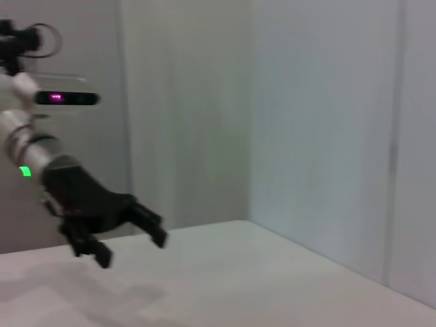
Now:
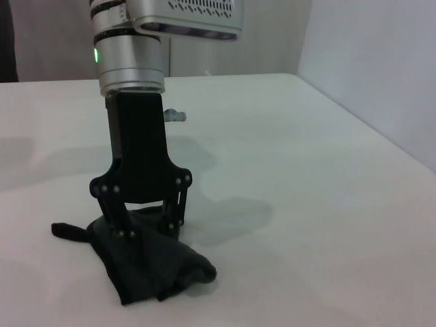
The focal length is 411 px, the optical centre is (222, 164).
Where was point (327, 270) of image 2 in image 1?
out of view
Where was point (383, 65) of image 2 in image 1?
[316, 200]
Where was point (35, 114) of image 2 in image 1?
[10, 281]
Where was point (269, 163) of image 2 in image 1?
[234, 294]
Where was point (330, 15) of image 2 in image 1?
[267, 168]
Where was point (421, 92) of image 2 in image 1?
[351, 217]
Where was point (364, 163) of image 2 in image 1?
[319, 284]
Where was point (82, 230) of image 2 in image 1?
out of view
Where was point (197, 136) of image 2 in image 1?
[164, 280]
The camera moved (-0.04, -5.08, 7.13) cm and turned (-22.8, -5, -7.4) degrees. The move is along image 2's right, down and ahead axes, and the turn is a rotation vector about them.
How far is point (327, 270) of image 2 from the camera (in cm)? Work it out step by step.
In image 1: out of view, so can't triangulate
Depth by eye ≈ 39.1 cm
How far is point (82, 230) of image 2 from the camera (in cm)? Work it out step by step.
In image 1: out of view, so can't triangulate
Depth by eye ≈ 39.5 cm
